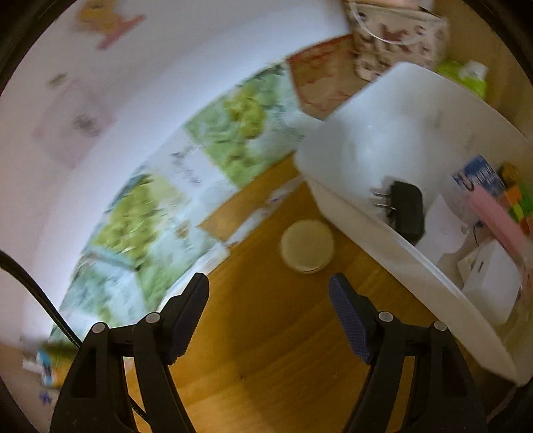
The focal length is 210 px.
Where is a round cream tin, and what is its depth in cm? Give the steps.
Position in the image: (306, 246)
Edges: (279, 246), (334, 246)
Size in the image = 334 - 279 = 55 px
Actual size ≈ 5.5 cm
Depth = focal length · actual size / size in the image = 210 · 5.5 / 55 = 21.0 cm
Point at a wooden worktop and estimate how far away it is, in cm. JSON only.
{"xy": [266, 350], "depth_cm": 17.5}
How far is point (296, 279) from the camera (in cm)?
19.7
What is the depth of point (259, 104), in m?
0.241
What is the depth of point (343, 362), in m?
0.146
